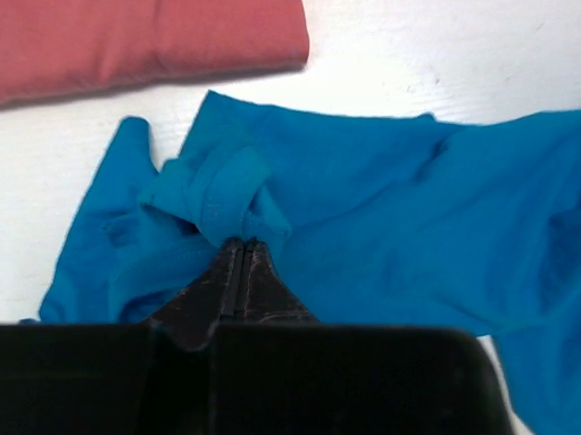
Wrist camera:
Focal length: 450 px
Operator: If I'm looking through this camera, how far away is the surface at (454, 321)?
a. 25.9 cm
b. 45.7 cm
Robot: a
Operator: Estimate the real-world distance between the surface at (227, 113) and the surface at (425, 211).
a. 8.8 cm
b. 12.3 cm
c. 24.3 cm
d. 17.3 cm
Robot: b
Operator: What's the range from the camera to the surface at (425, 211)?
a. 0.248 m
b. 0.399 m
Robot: a
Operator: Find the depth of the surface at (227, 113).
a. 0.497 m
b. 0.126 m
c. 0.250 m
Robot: c
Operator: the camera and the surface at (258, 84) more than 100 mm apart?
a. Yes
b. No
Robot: a
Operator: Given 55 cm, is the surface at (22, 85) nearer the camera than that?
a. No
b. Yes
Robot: b
